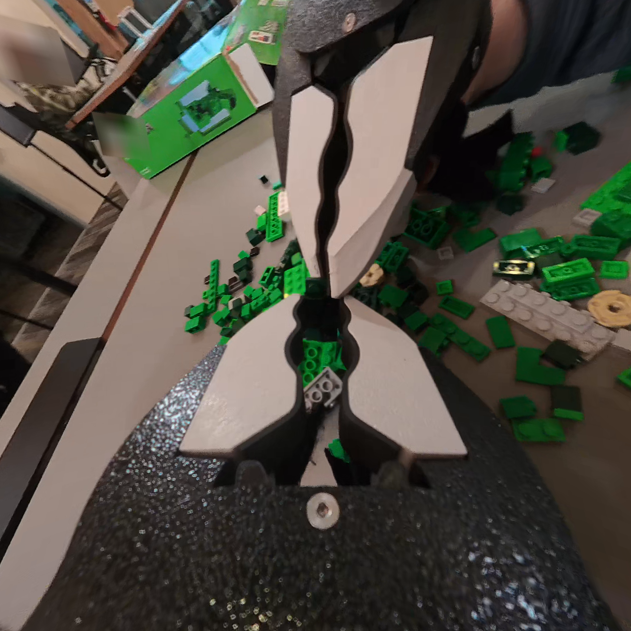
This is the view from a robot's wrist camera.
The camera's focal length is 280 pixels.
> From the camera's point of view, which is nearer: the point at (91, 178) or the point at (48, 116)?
the point at (48, 116)
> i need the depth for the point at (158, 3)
approximately 349.7 cm
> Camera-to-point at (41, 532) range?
approximately 22.4 cm
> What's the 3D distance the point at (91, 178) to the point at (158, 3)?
approximately 231.0 cm
